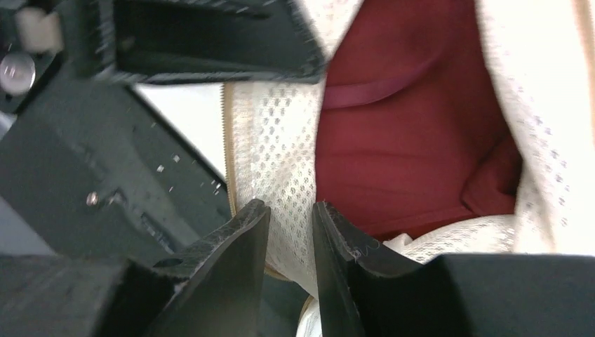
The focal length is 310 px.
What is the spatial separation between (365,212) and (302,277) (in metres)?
0.048

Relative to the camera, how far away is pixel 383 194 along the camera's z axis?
0.162 m

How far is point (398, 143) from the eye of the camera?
0.163 meters

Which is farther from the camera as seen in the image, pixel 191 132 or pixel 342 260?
pixel 191 132

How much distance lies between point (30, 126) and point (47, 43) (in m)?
0.065

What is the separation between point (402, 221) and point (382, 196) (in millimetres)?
16

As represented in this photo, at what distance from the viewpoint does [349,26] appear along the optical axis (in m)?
0.159

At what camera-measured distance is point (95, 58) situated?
8.0 cm

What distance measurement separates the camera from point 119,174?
225 millimetres

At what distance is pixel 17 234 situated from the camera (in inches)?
9.41

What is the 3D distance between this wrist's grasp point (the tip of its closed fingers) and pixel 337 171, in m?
0.034

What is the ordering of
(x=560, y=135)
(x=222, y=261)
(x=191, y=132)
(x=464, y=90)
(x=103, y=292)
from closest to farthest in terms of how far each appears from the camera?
(x=103, y=292), (x=222, y=261), (x=560, y=135), (x=464, y=90), (x=191, y=132)

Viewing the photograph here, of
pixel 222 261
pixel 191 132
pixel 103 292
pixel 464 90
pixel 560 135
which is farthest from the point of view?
pixel 191 132

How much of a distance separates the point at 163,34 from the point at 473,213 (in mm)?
158

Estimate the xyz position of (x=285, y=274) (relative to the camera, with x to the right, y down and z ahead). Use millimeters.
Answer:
(-5, 53, 151)

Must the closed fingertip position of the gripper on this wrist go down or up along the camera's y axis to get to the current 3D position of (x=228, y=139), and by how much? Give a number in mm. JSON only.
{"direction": "up", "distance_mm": 31}

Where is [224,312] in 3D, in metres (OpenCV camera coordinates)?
(-0.016, 0.032, 0.068)

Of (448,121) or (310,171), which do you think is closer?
(310,171)

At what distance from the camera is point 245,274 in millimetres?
96

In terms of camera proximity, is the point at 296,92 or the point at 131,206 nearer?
the point at 296,92

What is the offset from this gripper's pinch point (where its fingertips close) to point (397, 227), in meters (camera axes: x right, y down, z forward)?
(0.057, 0.013, 0.011)

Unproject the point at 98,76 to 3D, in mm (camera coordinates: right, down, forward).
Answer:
(-53, -25, 82)

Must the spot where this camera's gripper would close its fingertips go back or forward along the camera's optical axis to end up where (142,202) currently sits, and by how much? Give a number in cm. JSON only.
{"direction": "forward", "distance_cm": 7.5}

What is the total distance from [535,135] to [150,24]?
14.9 centimetres

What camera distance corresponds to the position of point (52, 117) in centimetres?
22.9

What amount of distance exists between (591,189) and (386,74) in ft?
0.328

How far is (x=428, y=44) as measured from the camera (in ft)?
0.513
